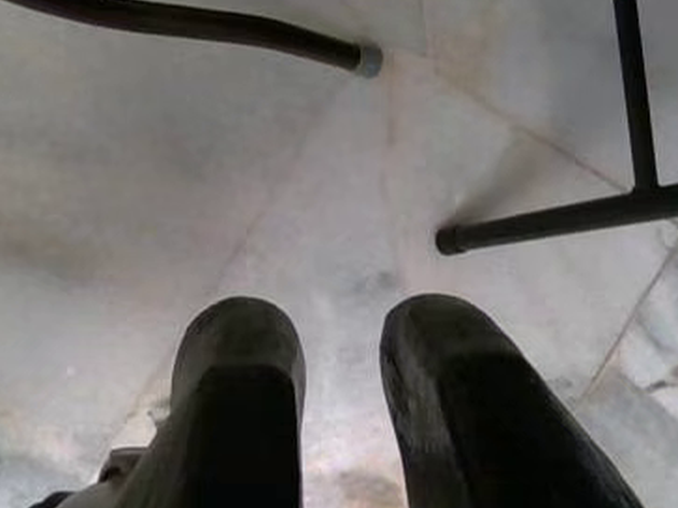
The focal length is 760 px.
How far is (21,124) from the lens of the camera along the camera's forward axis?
2.096 ft

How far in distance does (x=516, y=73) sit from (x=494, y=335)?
24.40 inches

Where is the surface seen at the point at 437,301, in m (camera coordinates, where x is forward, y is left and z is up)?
(0.095, -0.012, -0.006)

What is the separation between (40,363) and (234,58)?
0.307 meters

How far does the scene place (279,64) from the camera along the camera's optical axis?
65.6 cm

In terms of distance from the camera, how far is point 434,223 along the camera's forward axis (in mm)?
661

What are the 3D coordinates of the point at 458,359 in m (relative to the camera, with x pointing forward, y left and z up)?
(0.077, -0.012, -0.011)

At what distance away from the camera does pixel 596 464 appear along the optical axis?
0.067m

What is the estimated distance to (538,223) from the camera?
563mm

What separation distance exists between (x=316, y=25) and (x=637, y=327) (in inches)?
14.99

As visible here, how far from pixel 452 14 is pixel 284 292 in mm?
277

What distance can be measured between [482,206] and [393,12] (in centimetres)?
18.2

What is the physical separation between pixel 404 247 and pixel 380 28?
187 millimetres

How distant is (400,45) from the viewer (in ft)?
2.169

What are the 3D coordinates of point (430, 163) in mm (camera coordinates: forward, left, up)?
(664, -78, 77)

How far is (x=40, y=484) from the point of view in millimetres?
620

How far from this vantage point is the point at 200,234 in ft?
2.114

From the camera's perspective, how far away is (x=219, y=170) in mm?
649
